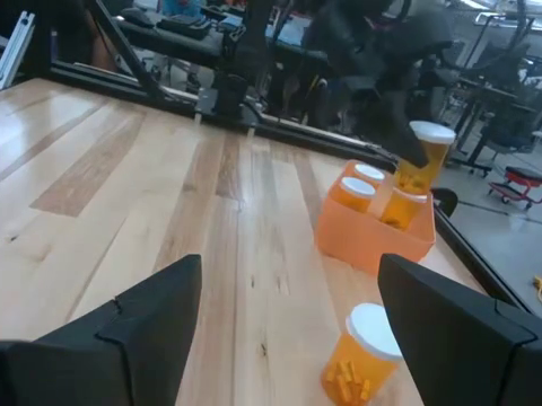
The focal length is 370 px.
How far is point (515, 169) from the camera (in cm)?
419.0
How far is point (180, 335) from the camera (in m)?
0.086
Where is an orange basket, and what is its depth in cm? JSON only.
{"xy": [353, 238], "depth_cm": 41.9}
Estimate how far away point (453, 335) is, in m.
0.072
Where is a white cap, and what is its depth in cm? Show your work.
Pixel: (366, 323)
Opposite edges: (360, 305), (381, 358)
Apparent size = √((381 - 360)² + (358 - 305)²) = 57 px
Actual size ≈ 3.9 cm
Depth = focal length · actual size / apparent size = 370 · 3.9 / 57 = 25.3 cm
